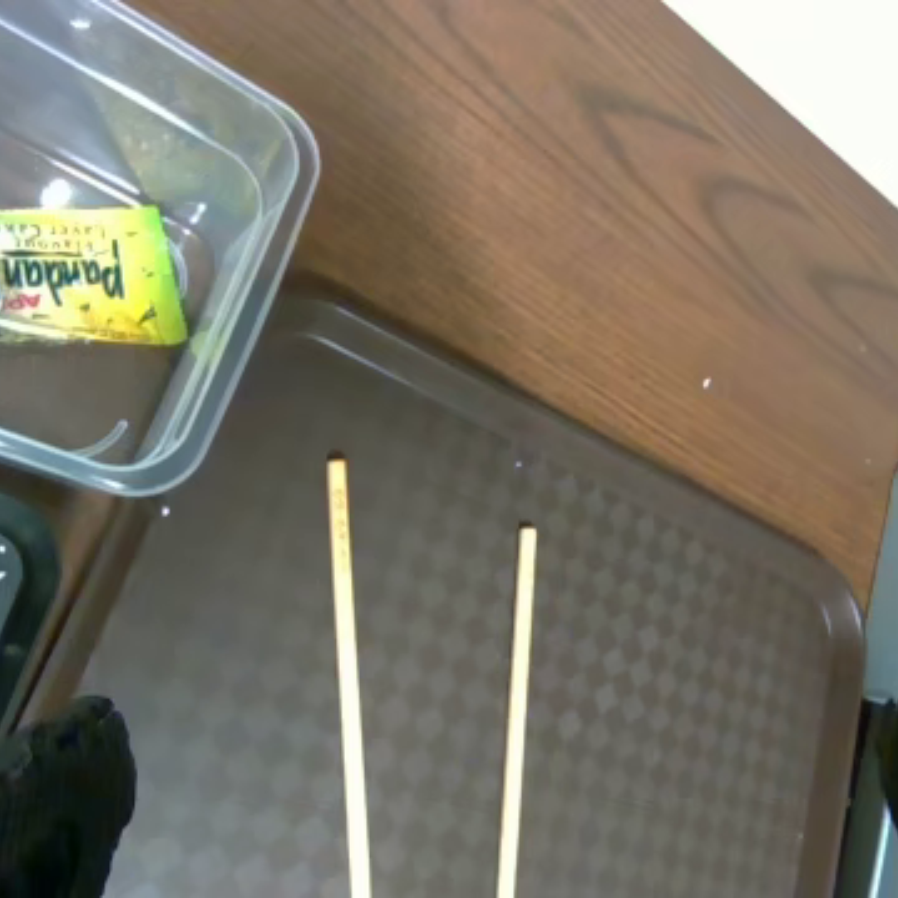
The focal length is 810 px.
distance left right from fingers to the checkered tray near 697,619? right: 106 mm
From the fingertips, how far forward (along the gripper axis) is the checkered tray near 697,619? about 281 mm
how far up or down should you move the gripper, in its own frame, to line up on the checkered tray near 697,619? down: 203 mm
